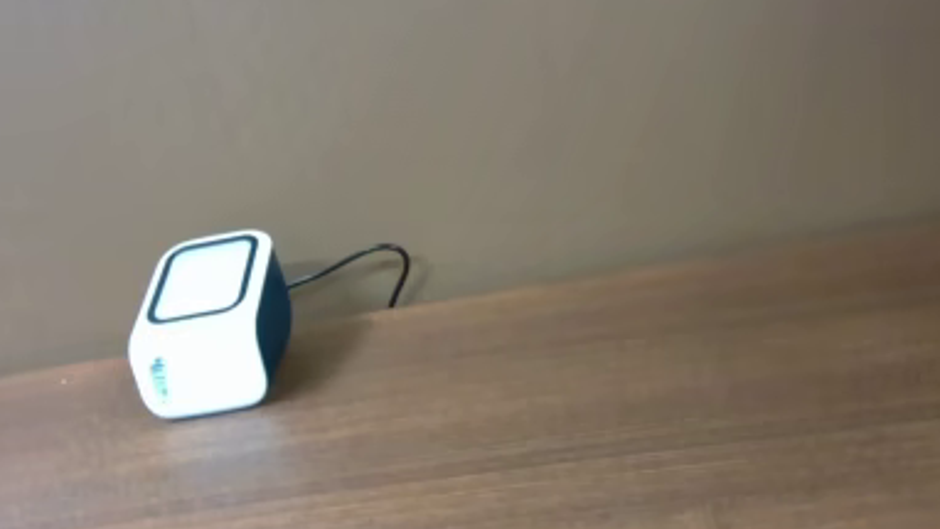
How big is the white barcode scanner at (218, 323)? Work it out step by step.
Actual span ≈ 10.5 cm
Edges: (130, 338), (288, 312)
Apparent span = √((288 − 130)² + (338 − 312)²) = 160 px
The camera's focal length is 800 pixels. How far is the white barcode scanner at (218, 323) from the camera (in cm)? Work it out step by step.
Depth = focal length × actual span / apparent span = 800 × 10.5 / 160 = 52.5 cm
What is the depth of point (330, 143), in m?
0.60
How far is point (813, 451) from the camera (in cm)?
39.4
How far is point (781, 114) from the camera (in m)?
0.59
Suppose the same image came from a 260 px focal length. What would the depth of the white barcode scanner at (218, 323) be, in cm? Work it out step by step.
Depth = focal length × actual span / apparent span = 260 × 10.5 / 160 = 17.1 cm
